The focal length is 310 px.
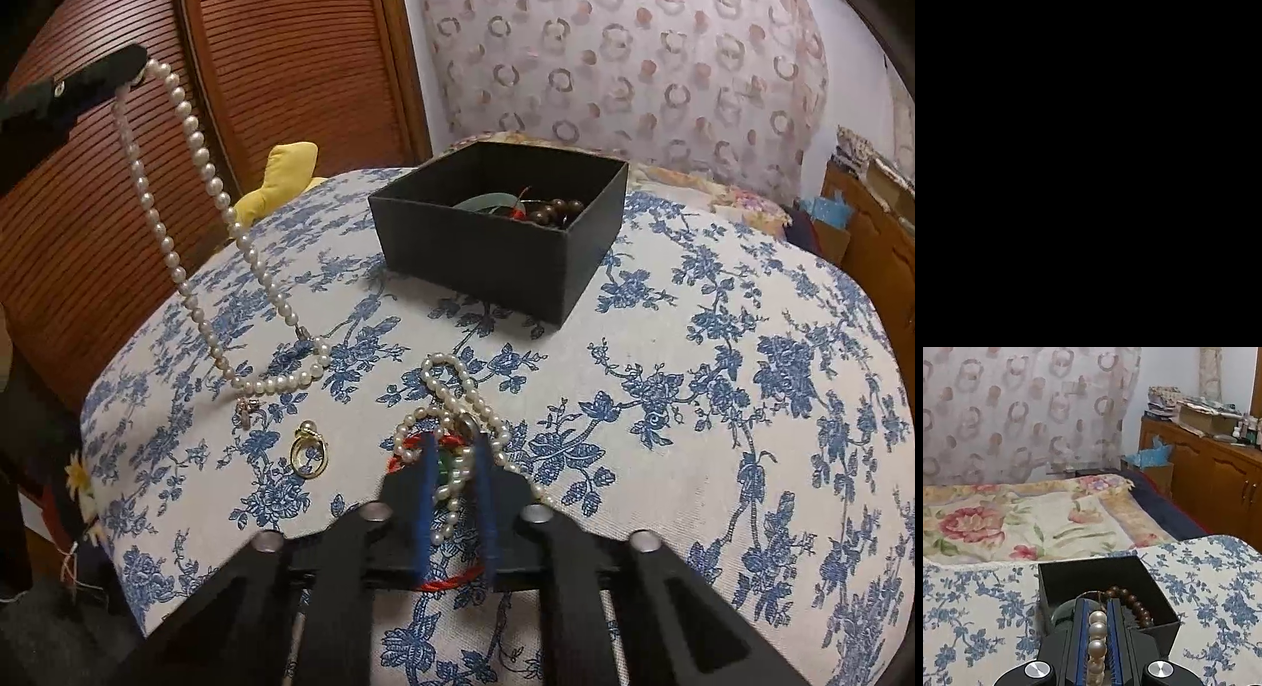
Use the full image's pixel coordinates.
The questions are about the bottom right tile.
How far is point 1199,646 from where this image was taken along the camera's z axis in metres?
0.337

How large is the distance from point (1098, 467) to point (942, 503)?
1.380 meters

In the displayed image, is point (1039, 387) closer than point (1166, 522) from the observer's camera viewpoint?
No

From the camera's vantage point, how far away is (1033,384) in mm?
1977

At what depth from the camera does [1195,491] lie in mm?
1928

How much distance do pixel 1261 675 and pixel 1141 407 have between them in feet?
7.651

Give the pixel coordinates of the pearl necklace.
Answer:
(1094, 673)

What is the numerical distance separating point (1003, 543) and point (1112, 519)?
44.7cm

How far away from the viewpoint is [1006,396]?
194.3cm

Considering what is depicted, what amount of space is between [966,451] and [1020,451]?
0.383 metres

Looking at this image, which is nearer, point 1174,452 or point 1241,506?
point 1241,506

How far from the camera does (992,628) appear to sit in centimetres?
34.3

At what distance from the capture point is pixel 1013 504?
1.314m

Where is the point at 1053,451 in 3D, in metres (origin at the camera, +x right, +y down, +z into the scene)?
(-0.287, -0.469, 2.238)

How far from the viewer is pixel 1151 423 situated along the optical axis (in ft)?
7.534

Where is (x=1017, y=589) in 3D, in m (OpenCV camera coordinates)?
(-0.102, 0.099, 0.409)

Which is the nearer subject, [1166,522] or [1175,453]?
[1166,522]

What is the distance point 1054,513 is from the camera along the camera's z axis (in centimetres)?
126.6
